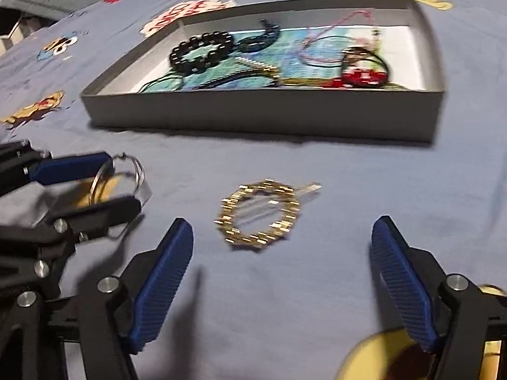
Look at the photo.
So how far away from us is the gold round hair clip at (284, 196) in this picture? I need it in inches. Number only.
6
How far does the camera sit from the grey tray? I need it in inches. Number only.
6
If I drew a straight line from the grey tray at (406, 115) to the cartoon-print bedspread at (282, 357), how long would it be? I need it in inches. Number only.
5
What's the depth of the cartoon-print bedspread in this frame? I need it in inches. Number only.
4
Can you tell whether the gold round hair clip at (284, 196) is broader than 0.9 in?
Yes
